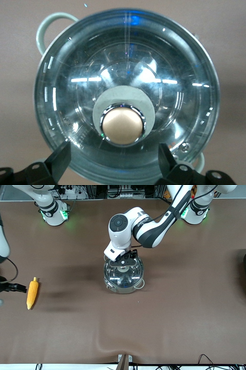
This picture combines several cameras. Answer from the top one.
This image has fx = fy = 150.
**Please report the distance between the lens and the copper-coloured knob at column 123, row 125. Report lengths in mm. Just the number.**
136

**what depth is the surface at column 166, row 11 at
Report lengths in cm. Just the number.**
29.0

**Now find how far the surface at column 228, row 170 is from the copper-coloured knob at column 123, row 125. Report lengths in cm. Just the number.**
35.0

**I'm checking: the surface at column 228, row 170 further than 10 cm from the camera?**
yep

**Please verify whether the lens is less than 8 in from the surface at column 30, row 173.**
yep

